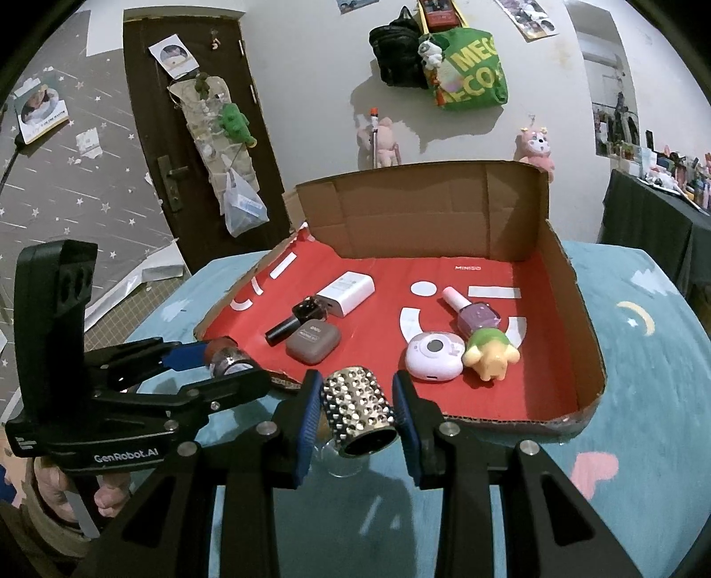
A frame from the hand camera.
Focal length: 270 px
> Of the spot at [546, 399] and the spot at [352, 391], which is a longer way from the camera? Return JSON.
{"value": "spot at [546, 399]"}
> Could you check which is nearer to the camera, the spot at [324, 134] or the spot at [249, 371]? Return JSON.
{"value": "spot at [249, 371]"}
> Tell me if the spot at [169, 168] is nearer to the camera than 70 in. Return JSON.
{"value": true}
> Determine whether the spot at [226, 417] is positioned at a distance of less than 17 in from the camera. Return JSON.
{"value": true}
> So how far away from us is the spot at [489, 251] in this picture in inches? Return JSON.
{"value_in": 13.1}
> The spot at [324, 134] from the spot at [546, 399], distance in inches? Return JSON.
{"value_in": 58.6}
